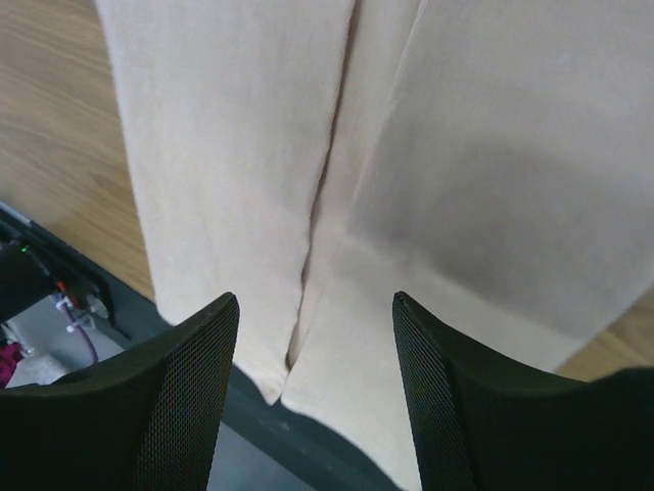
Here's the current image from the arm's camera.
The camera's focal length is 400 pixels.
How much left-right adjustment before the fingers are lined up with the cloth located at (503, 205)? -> Right: 0.064 meters
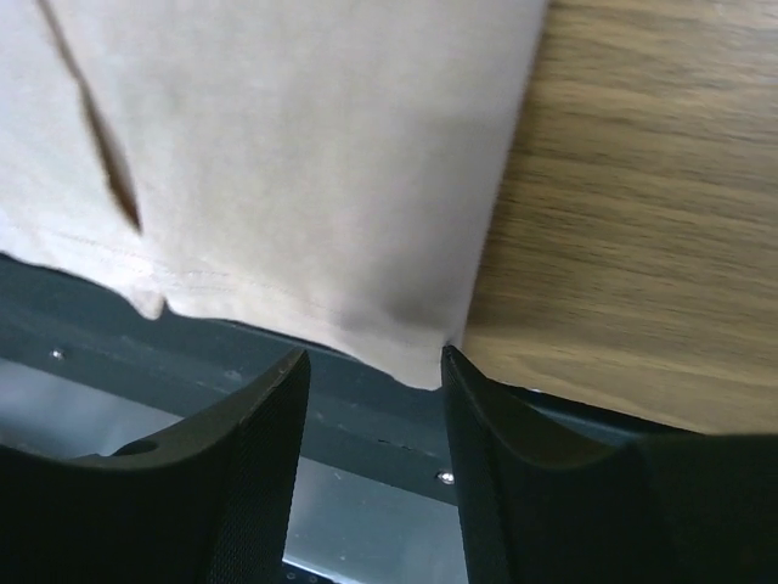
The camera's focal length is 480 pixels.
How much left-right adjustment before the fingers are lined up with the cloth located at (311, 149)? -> Left: 0.014 meters
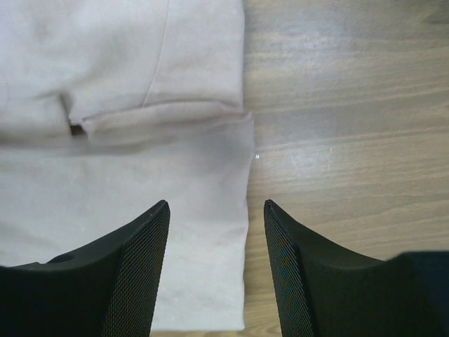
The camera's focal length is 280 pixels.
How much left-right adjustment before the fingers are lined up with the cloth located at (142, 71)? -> Left: 0.049 meters
